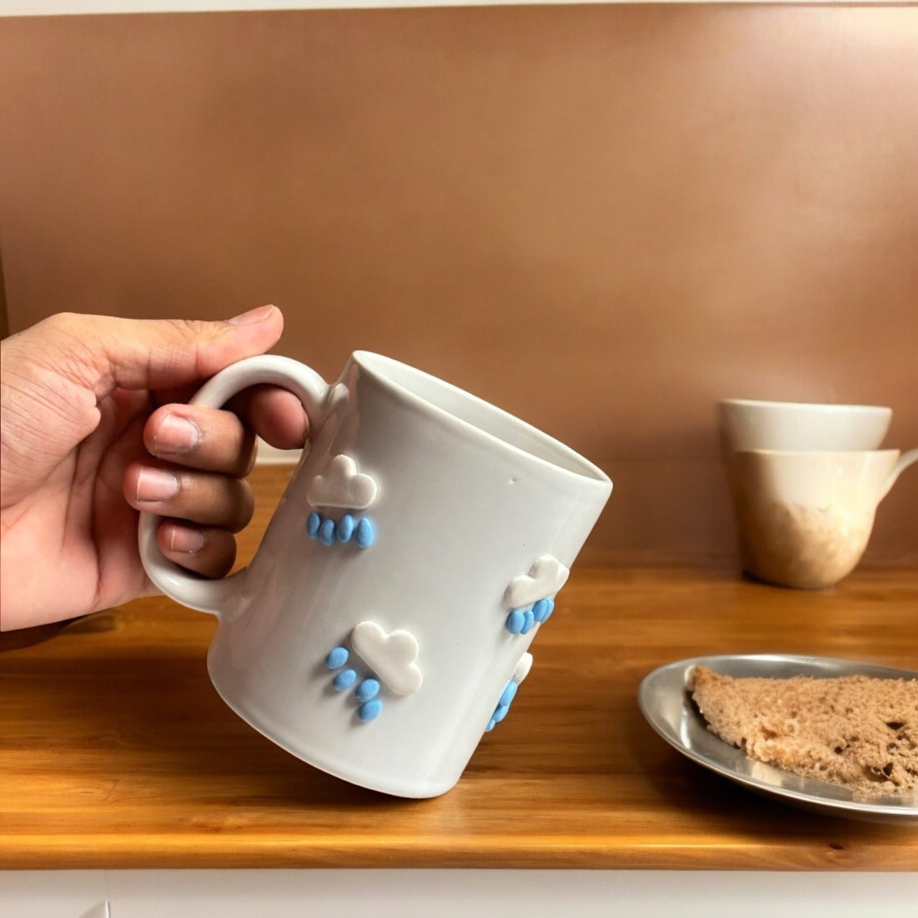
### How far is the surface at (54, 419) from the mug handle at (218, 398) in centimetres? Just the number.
4.7

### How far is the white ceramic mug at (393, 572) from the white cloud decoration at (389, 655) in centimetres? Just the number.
2.0

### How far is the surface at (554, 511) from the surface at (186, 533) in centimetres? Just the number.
10.4

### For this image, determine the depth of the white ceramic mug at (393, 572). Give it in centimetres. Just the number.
32.9

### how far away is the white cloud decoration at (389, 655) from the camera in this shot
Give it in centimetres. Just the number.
32.9

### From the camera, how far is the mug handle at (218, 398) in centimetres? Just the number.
36.4

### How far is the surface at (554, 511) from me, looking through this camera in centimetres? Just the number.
33.0

